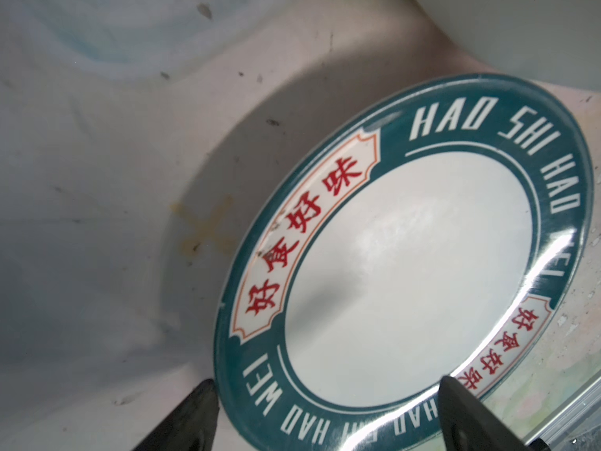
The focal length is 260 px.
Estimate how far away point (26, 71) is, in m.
0.061
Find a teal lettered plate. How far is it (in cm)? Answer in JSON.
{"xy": [403, 269], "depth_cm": 11.9}
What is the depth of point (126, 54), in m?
0.066
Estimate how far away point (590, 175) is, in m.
0.119
